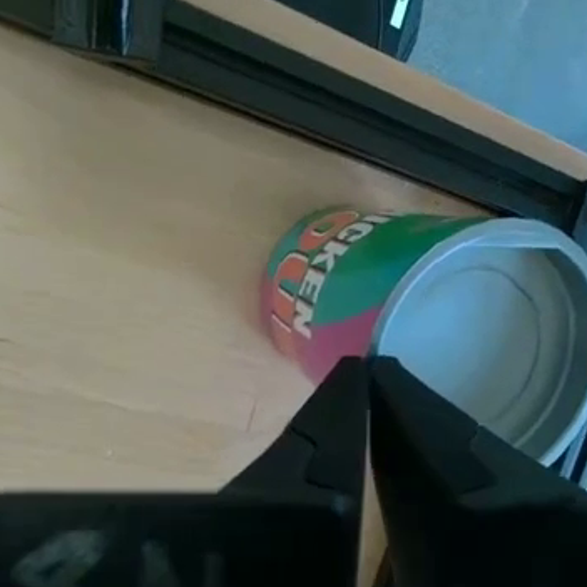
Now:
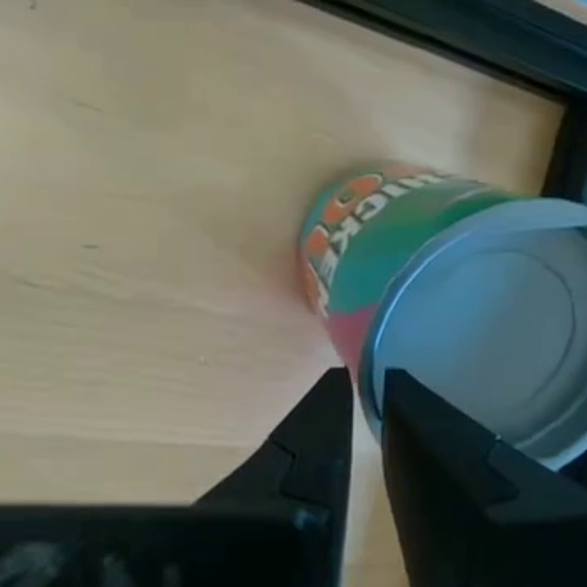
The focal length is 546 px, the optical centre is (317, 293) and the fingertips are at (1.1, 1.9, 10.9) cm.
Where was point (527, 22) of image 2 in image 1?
[452, 144]
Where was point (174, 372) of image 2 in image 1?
[78, 465]
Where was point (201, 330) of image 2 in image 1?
[111, 423]
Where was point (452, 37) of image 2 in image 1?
[377, 155]
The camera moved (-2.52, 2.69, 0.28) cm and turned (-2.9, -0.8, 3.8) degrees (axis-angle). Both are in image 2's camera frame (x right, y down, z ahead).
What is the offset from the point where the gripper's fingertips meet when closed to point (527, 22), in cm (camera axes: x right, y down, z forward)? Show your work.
Match in image 1: (452, 144)
Lens distortion: small
Corrected for the turn = (452, 144) rotated by (2.9, 0.8, -3.8) degrees = (451, 104)
Parallax in y = 104 − 22 = 82 px
Pixels from centre = 104 − 293 = -189 px
Depth = (focal length × move down − pixels from centre × move ahead) / parallax = (546 × 2.69 − (-189) × 0.28) / 82 = (1468.74 − (-52.92)) / 82 = 1521.66 / 82 = 18.6 cm
Right of the camera = (x − centre x) × depth / focal length = (527 − 317) × 18.6 / 546 = 7.2 cm
Down from the camera = (y − centre y) × depth / focal length = (22 − 293) × 18.6 / 546 = -9.2 cm
Offset = (right, down, depth) − fingertips = (7.2, -9.2, 18.6) − (1.1, 1.9, 10.9) = (6.1, -11.1, 7.7) cm
Would the fingertips close on that exact spot? no
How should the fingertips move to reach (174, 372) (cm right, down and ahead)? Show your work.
Match in image 1: (78, 465)
Lens distortion: small
Corrected for the turn = (78, 465) rotated by (2.9, 0.8, -3.8) degrees = (101, 449)
Parallax in y = 449 − 372 = 77 px
Pixels from centre = 449 − 293 = 156 px
Depth = (focal length × move down − pixels from centre × move ahead) / parallax = (546 × 2.69 − 156 × 0.28) / 77 = (1468.74 − 43.68) / 77 = 1425.06 / 77 = 18.5 cm
Right of the camera = (x − centre x) × depth / focal length = (174 − 317) × 18.5 / 546 = -4.8 cm
Down from the camera = (y − centre y) × depth / focal length = (372 − 293) × 18.5 / 546 = 2.7 cm
Offset = (right, down, depth) − fingertips = (-4.8, 2.7, 18.5) − (1.1, 1.9, 10.9) = (-5.9, 0.8, 7.6) cm
Would the fingertips close on that exact spot? no
